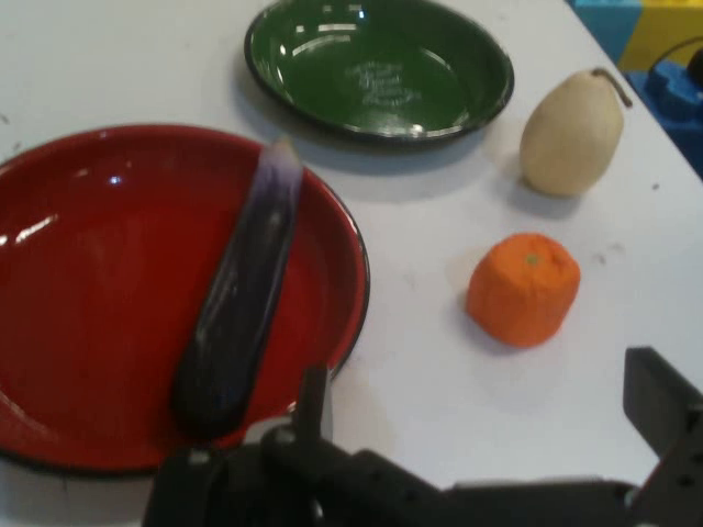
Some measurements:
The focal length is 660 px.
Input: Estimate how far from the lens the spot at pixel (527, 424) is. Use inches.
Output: 14.7 in
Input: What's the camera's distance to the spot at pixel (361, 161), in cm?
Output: 50.5 cm
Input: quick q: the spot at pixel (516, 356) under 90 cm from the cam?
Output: yes
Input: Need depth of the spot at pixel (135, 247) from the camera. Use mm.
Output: 419 mm
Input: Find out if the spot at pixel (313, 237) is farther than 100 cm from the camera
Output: no
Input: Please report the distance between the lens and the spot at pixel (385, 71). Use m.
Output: 0.585 m
